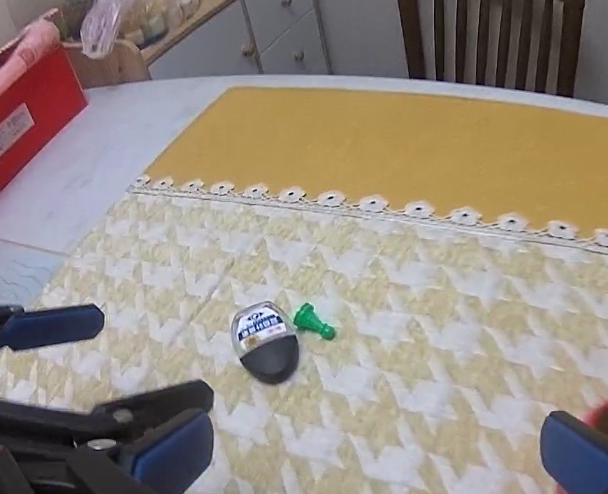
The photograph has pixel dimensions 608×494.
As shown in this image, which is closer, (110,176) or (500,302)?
(500,302)

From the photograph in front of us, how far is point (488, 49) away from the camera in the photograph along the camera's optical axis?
102.7cm

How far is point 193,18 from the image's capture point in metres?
0.811

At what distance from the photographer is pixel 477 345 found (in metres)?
0.287

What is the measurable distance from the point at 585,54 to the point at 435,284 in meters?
0.956

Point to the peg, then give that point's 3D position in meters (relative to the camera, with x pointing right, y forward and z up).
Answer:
(315,321), at (0.007, 0.317, -0.046)

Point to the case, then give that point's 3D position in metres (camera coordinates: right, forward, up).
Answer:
[263, 340], at (-0.025, 0.307, -0.055)

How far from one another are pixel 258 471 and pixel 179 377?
0.289ft

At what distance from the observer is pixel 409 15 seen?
108.3cm

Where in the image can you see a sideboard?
[223, 7]

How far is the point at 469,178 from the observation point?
39.1 centimetres

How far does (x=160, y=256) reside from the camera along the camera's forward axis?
0.412m

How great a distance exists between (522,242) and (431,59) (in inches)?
37.07

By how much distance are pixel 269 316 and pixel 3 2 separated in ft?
2.609

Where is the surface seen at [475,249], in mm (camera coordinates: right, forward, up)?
(115, 339, -1)

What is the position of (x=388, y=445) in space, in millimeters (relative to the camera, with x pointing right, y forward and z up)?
(43, 258, -104)

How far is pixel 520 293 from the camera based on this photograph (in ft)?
1.000

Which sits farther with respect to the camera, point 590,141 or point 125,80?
point 125,80

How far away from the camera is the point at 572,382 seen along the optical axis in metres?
0.253

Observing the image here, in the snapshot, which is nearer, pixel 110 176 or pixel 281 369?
pixel 281 369
